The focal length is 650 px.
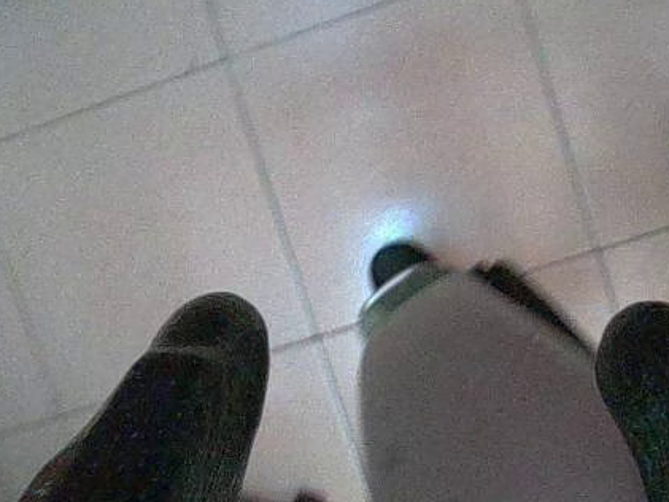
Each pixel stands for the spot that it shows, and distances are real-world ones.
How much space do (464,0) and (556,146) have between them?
6.39 inches

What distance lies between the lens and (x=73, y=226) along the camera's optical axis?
0.662 meters

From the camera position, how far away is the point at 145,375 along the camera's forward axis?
76mm

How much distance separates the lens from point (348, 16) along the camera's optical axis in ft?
2.027

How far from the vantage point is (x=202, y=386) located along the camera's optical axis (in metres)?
0.075

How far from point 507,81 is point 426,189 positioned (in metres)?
0.127

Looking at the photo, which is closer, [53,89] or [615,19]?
[615,19]

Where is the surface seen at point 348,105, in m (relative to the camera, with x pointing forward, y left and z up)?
(0.622, -0.015, 0.139)

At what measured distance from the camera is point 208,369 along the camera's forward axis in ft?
0.255

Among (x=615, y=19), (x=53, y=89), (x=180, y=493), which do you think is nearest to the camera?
(x=180, y=493)

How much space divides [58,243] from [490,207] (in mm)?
430

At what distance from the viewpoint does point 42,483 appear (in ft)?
0.214

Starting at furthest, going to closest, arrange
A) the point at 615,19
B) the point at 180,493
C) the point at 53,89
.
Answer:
the point at 53,89 → the point at 615,19 → the point at 180,493

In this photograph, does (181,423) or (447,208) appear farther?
(447,208)

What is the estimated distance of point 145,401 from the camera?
0.234ft

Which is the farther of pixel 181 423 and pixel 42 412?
pixel 42 412

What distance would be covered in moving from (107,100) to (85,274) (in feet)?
0.565

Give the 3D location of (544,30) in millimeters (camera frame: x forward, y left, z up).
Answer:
(594, -198, 207)

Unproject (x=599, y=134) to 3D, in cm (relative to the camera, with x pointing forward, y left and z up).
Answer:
(59.1, -25.2, 11.1)

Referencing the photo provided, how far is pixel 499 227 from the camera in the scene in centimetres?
60.7

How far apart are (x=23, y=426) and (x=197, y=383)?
2.274ft

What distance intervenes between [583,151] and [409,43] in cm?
19.5

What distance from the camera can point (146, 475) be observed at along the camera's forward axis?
62 mm
